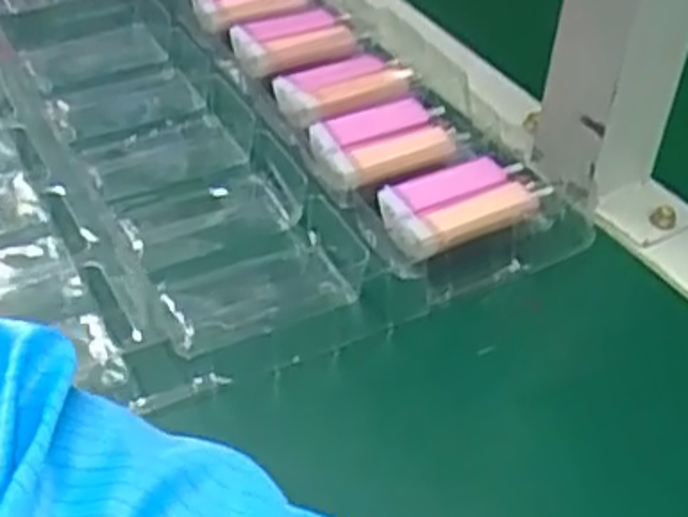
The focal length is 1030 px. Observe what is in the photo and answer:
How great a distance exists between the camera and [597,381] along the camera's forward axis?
401 mm

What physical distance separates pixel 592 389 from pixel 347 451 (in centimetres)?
9.7

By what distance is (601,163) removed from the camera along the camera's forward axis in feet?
1.528

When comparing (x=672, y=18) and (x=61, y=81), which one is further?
(x=61, y=81)

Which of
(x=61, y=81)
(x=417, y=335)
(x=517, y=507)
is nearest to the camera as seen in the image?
(x=517, y=507)

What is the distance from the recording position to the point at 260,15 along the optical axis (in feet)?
1.893

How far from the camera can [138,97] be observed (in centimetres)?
54.1

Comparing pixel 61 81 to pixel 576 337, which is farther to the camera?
pixel 61 81

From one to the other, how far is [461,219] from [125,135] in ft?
0.571

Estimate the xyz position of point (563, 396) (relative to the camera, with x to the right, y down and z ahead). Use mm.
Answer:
(82, 51, 393)

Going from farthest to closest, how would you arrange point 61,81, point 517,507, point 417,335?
1. point 61,81
2. point 417,335
3. point 517,507

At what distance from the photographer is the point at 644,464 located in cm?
37.8

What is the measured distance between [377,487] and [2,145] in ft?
0.815

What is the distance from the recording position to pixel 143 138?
505 millimetres

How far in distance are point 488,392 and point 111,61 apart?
297mm

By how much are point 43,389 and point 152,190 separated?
0.687 feet

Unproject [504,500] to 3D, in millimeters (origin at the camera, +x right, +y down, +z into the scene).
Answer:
(57, 85, 370)

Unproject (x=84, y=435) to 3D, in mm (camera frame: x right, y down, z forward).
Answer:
(-67, 46, 266)

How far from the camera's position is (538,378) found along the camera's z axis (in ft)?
1.310

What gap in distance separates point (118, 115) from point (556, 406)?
274 mm

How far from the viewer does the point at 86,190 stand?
17.73 inches

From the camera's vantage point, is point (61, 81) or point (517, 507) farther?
point (61, 81)

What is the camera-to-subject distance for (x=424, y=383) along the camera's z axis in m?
0.401
